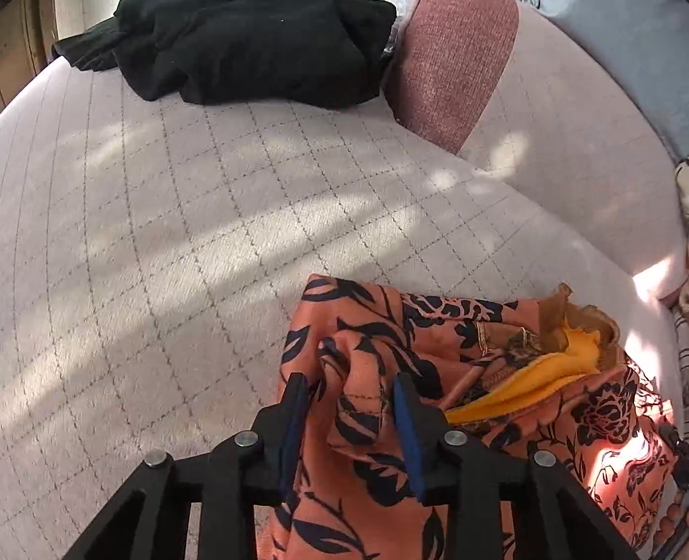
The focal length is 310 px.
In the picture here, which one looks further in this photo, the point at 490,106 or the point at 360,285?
the point at 490,106

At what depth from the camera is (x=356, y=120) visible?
0.253 metres

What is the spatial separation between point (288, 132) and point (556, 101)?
0.293m

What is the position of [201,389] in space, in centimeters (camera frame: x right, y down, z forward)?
(-6.9, 5.1, 12.8)

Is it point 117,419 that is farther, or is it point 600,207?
point 600,207

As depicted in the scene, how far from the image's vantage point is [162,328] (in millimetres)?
134

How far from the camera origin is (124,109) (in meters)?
0.179

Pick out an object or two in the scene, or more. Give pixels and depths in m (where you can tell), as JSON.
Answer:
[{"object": "black folded garment", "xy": [250, 38]}, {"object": "pale quilted sofa seat", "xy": [151, 241], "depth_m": 0.151}, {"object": "pink cushion", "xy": [453, 58], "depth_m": 0.239}, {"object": "sofa backrest", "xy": [571, 137], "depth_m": 0.257}]

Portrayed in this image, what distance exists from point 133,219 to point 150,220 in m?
0.012

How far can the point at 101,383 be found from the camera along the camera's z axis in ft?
0.362

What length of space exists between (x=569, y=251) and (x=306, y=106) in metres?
0.328

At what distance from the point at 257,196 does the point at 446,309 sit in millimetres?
137

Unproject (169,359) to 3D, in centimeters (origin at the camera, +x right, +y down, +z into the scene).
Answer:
(-8.7, 3.8, 12.9)

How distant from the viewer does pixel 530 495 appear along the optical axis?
5.1 cm

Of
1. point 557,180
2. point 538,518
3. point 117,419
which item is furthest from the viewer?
point 557,180

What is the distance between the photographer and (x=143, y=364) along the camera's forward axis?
123mm

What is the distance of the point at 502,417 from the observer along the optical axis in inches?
5.05

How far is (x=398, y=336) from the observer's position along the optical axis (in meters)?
0.143
